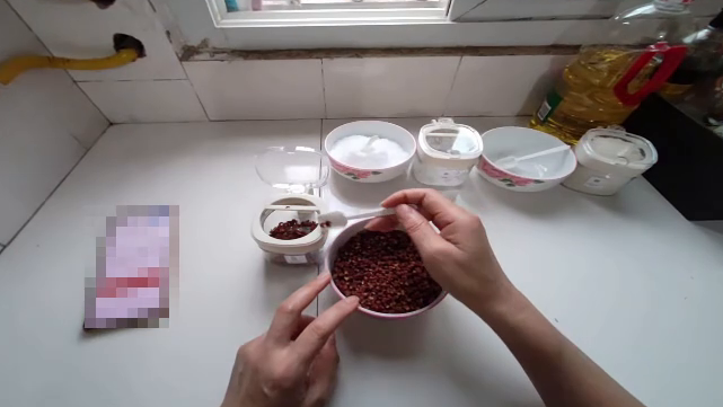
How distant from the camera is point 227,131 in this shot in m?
0.56

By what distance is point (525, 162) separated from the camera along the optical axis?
491mm

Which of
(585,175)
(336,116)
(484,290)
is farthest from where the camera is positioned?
(336,116)

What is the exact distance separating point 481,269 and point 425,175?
8.71 inches

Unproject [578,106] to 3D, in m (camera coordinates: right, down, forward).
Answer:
(0.304, -0.179, 0.485)

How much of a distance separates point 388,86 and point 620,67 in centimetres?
29.4

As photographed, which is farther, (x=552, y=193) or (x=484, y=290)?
(x=552, y=193)

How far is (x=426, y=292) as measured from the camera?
1.174 ft

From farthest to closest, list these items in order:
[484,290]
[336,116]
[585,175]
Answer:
[336,116]
[585,175]
[484,290]

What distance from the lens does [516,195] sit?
19.34 inches

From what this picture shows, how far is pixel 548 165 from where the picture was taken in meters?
0.48

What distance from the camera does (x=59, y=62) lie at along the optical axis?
408 millimetres

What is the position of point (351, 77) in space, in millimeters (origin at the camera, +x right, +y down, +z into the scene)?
(-14, -245, 483)

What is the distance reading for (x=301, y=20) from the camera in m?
0.44

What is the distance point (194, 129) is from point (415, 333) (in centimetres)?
49.3

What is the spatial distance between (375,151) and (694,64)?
0.46 metres

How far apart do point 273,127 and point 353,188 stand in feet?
0.69

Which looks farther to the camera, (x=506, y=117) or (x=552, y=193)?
(x=506, y=117)

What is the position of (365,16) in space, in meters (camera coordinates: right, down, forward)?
(0.007, -0.354, 0.444)

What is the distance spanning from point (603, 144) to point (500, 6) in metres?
0.27

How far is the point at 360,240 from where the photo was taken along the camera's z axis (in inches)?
15.77

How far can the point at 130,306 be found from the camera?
368 mm
